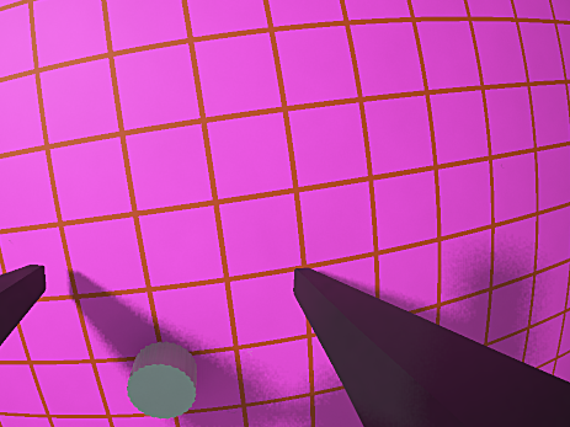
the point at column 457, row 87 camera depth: 18.0 centimetres
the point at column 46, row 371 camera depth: 16.7 centimetres
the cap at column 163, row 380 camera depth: 15.7 centimetres
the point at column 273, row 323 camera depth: 18.2 centimetres
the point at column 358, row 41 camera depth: 16.7 centimetres
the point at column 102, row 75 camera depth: 15.0 centimetres
